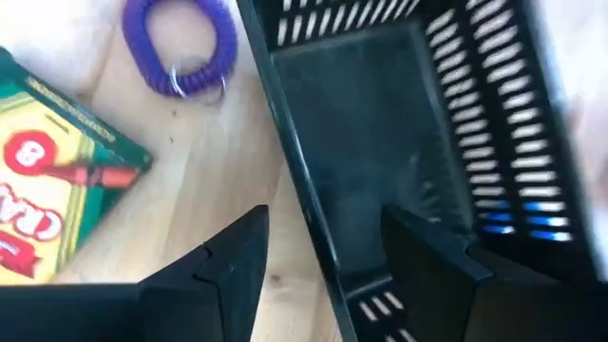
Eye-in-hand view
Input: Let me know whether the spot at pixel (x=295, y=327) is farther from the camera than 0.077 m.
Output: Yes.
